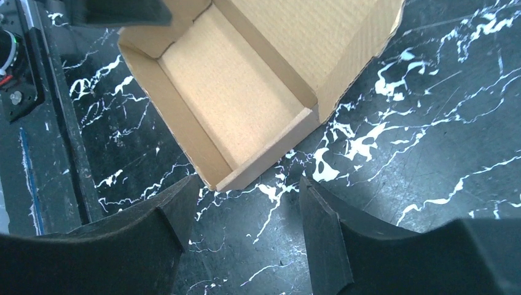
The gap from the gripper tips to the brown corrugated cardboard box at (246, 70) is around 0.14 m.
